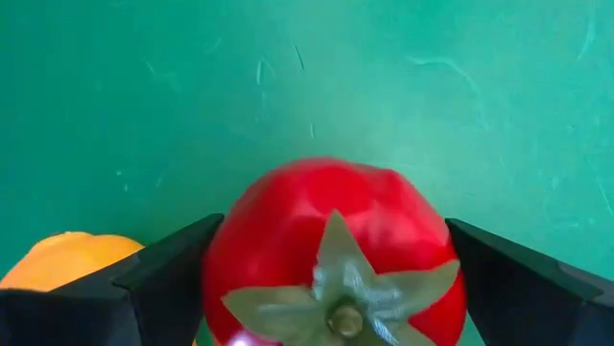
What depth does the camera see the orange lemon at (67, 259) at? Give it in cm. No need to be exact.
9 cm.

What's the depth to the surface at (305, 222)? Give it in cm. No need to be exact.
7 cm.

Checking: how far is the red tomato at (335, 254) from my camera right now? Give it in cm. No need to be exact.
7 cm.

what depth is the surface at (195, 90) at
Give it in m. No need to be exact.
0.14 m.

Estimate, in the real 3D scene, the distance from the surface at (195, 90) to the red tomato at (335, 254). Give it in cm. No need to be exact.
10 cm.

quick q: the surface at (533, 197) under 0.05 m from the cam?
No.

